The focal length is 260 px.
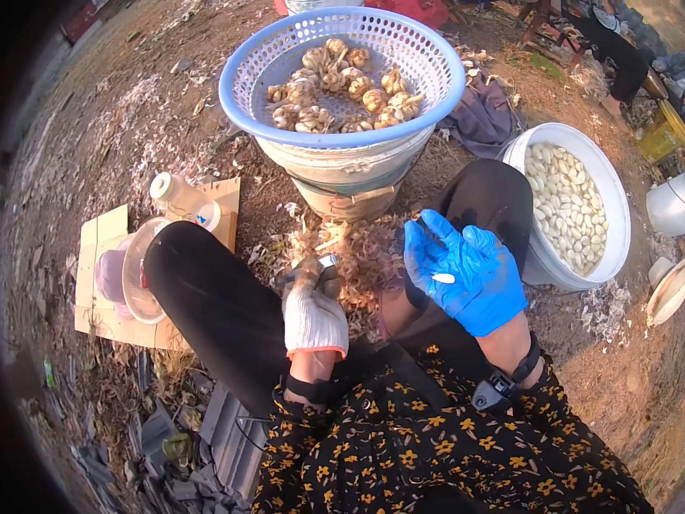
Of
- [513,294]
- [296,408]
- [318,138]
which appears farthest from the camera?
[296,408]

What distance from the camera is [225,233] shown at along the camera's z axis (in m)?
0.66

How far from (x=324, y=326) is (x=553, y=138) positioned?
0.55 metres

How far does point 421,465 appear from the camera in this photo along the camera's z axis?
0.544 feet

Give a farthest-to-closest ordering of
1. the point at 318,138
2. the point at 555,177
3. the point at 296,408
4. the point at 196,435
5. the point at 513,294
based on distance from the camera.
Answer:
the point at 196,435
the point at 555,177
the point at 296,408
the point at 318,138
the point at 513,294

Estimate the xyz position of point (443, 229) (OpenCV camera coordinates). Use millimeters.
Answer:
(109, -30, 270)

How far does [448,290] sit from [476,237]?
63 mm

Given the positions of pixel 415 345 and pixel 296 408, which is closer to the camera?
pixel 296 408

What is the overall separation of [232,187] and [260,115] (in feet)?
1.33

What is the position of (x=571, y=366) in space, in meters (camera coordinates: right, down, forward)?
(0.751, 0.381, 0.570)

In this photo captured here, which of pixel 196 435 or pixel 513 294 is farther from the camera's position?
pixel 196 435

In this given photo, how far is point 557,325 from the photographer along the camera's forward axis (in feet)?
1.98

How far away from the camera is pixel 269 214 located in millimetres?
723

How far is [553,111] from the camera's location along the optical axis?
2.406ft

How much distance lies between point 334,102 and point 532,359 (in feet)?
1.56

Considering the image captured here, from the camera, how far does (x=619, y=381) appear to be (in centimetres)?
53.9

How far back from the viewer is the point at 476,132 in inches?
26.23

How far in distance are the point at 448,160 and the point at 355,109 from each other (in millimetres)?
430

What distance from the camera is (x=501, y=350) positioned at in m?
0.22

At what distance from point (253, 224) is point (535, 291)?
853 millimetres

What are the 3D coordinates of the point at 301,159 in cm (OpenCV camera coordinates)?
(-6.1, -13.4, 34.6)

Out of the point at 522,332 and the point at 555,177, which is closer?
the point at 522,332

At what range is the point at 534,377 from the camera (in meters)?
0.22
